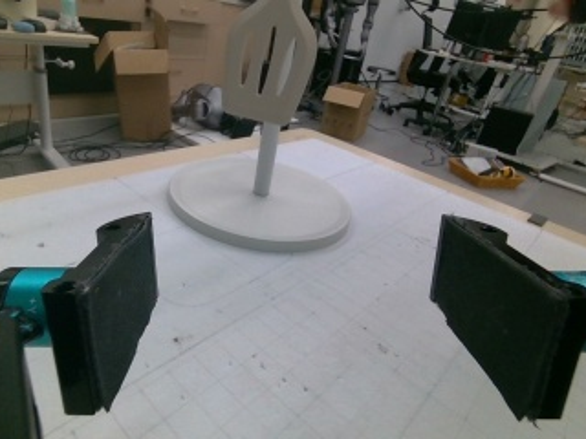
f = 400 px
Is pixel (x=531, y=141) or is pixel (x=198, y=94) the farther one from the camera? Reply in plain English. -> pixel (x=531, y=141)
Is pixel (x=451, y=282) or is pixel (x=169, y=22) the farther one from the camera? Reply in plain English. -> pixel (x=169, y=22)
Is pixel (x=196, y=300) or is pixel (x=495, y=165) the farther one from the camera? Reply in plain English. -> pixel (x=495, y=165)
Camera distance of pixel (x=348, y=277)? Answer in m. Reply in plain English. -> I'd estimate 0.37 m.
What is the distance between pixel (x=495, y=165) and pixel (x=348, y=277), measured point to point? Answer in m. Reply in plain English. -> Looks like 2.97 m.
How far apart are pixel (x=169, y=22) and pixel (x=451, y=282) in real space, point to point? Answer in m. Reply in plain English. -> They're about 2.97 m apart.
